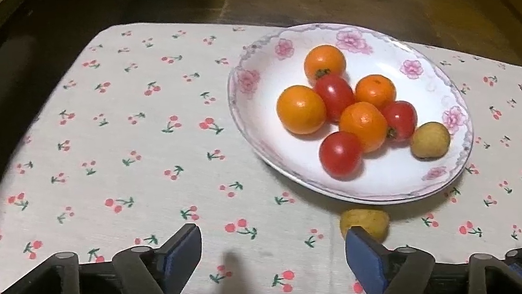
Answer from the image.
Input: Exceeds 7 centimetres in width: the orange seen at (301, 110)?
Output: no
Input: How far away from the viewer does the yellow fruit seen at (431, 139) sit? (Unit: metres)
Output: That's 0.23 metres.
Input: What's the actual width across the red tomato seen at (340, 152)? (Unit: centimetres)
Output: I'd put it at 3 centimetres.
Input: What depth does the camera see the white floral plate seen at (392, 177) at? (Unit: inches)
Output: The depth is 9 inches.
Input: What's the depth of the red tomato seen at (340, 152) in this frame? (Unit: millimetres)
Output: It's 215 millimetres away.
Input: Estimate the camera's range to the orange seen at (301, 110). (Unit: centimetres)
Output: Approximately 23 centimetres.
